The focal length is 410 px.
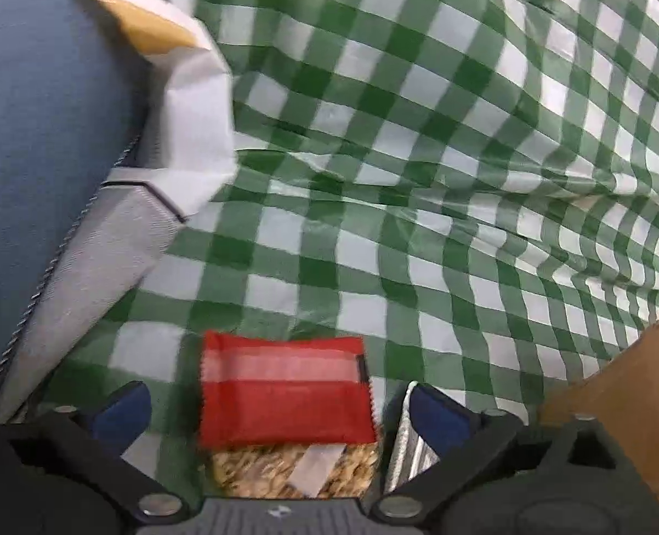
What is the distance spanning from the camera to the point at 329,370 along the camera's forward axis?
19.1 cm

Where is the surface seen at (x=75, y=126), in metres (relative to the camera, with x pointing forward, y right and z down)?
(0.167, -0.124, -0.073)

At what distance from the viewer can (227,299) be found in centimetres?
23.6

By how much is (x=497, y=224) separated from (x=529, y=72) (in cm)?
15.1

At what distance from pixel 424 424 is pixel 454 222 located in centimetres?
26.4

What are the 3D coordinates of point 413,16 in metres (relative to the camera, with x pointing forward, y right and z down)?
(0.272, 0.071, -0.196)

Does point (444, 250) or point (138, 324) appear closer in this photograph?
point (138, 324)

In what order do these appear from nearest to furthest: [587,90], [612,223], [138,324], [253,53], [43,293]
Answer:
[43,293]
[138,324]
[253,53]
[587,90]
[612,223]

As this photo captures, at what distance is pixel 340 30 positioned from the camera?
28.5 cm

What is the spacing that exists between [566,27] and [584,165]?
5.48 inches

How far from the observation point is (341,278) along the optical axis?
0.926ft

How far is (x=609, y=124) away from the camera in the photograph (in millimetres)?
339

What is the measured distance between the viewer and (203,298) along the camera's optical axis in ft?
0.755

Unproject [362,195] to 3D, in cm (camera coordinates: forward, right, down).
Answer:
(34.0, 2.8, -6.0)

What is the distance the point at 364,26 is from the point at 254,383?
0.272 metres

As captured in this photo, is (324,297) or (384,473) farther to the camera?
(324,297)

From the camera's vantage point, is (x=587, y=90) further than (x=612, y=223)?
No

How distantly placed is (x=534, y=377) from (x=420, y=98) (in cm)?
24.7

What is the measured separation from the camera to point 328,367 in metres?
0.192

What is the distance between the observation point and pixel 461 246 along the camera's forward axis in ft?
1.164

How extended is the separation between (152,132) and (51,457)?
0.693ft

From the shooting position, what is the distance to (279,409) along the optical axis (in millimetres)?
168

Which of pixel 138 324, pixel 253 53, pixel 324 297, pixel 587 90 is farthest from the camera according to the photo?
pixel 587 90
